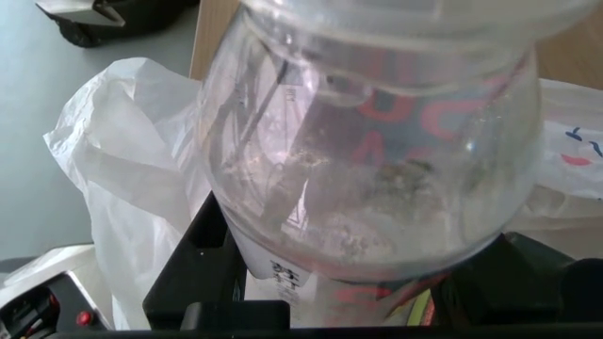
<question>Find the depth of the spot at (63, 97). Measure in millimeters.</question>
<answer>1110</answer>
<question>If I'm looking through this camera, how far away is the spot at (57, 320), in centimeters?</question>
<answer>66.3</answer>
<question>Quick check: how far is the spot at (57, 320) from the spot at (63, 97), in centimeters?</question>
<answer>81.5</answer>
